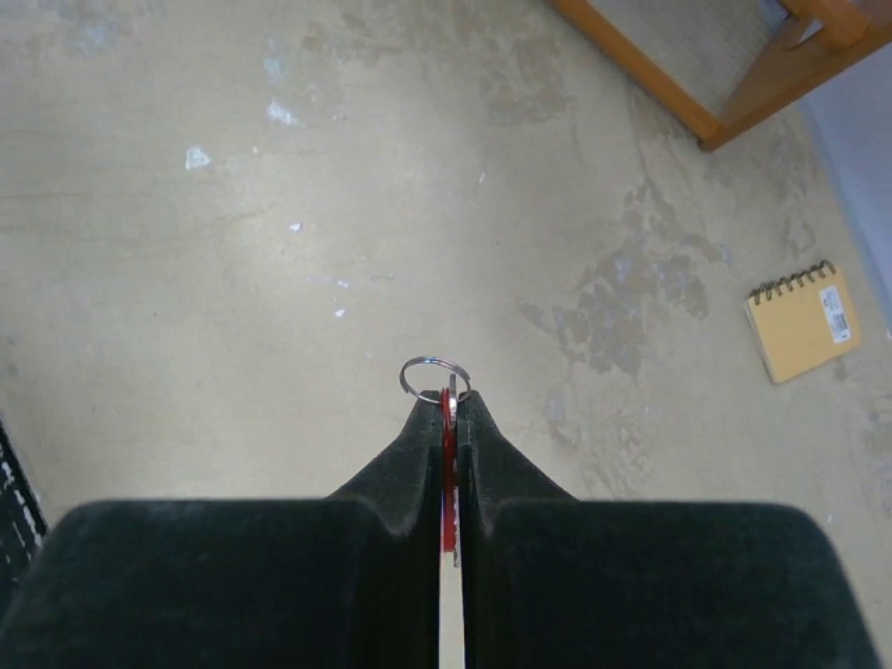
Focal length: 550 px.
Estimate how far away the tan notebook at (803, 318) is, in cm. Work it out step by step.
True size ≈ 8.5 cm
Edge pixels: (787, 277), (821, 364)
Apparent size = √((821 − 787)² + (364 − 277)²) = 93 px
Distance from the camera = focal length × true size / apparent size = 550 × 8.5 / 93 = 50.3 cm
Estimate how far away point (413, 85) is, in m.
0.43
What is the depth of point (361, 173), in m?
0.42
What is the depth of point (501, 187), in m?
0.45
